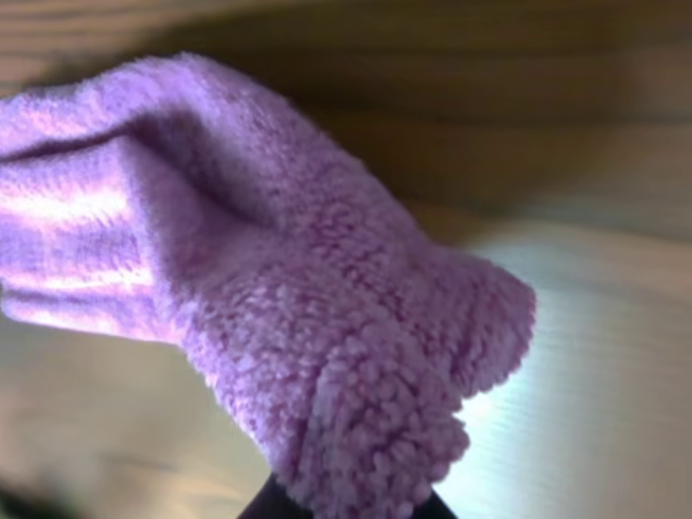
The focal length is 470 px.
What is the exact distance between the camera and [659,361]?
0.133m

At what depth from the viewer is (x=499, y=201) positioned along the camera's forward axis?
13.1 cm

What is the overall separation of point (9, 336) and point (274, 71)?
1.033 feet

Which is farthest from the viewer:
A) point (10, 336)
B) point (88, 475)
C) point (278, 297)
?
point (88, 475)

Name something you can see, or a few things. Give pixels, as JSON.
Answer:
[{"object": "fleecy cloth", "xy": [242, 260]}]

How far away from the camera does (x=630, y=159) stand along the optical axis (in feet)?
0.367

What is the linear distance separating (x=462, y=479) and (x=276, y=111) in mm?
162

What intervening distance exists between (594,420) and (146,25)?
0.196m

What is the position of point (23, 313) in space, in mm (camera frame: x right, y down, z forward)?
(-170, 29, 243)

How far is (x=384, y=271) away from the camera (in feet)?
0.313

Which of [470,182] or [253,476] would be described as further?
[253,476]

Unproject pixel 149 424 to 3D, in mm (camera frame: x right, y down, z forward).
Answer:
(-127, 107, 299)

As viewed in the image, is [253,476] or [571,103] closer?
[571,103]

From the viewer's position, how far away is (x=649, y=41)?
100 mm

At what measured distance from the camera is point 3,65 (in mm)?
194

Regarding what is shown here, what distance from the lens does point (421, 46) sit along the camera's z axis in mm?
120

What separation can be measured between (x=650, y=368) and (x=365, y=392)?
0.106m

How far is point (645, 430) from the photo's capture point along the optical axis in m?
0.146
